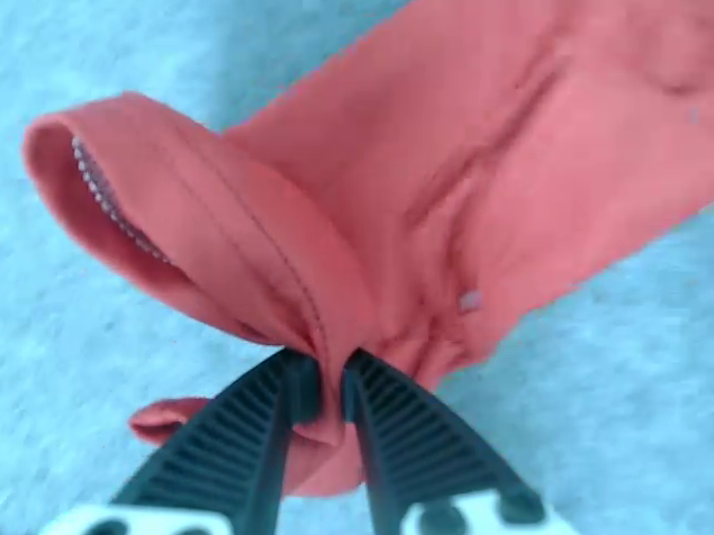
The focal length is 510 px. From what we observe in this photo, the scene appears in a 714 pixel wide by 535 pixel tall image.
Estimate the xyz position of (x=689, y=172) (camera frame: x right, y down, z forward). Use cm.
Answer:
(12.4, -3.5, 19.0)

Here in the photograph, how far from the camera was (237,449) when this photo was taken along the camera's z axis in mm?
92

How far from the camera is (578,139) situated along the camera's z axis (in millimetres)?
194

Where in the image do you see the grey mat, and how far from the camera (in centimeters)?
(626, 449), 23.0 centimeters

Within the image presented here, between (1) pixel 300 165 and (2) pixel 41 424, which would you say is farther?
(2) pixel 41 424

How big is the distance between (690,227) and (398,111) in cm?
13.4

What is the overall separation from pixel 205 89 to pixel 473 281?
0.470 feet

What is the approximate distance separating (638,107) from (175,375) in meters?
0.228

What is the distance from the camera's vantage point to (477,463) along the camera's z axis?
0.281ft

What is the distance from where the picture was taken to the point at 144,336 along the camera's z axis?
0.791 ft

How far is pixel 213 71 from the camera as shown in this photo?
0.733ft

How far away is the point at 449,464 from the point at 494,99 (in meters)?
0.152

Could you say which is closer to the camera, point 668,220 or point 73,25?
point 668,220

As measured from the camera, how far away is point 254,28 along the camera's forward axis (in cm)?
22.0

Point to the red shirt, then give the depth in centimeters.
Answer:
(503, 169), 19.7 centimeters

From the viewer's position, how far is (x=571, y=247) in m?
0.196

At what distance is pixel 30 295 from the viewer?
0.243 m

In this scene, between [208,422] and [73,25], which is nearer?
[208,422]

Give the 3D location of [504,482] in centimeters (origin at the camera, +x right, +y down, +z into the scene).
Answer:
(2.3, 3.4, 8.1)
